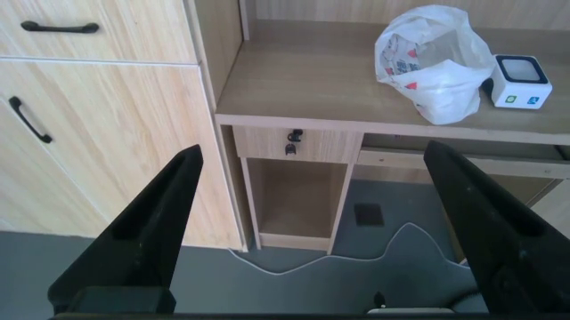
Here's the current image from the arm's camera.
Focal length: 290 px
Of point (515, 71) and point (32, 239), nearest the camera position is point (515, 71).
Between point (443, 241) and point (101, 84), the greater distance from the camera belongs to point (443, 241).
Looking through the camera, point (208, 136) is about 66 centimetres away.
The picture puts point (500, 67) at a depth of 63 centimetres.
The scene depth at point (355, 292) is 103 centimetres.
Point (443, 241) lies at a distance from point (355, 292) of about 42 centimetres.
